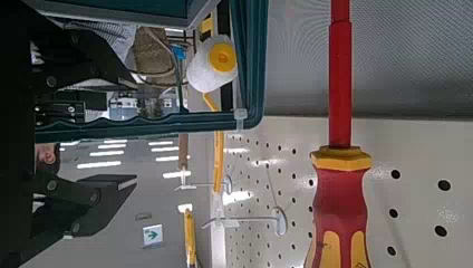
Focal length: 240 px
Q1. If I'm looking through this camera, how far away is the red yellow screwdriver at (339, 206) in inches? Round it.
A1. approximately 4in

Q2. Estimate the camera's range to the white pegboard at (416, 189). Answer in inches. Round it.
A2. approximately 6in

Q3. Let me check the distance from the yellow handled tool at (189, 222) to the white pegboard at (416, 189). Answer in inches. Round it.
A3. approximately 14in

